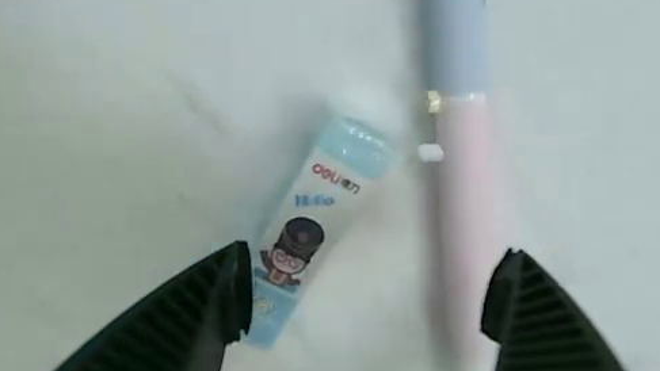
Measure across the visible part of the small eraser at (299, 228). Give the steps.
Actual span: about 1.6 cm
Edge pixels: (275, 212), (329, 248)
Apparent span = sqrt((329 - 275)^2 + (248 - 212)^2) = 65 px
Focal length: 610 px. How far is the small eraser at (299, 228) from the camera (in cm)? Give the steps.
Distance from the camera = focal length * actual span / apparent span = 610 * 1.6 / 65 = 15.0 cm
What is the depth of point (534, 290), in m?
0.110
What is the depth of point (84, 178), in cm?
15.3
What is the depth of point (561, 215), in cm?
14.7
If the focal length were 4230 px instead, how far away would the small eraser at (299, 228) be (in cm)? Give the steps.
Distance from the camera = focal length * actual span / apparent span = 4230 * 1.6 / 65 = 104.1 cm
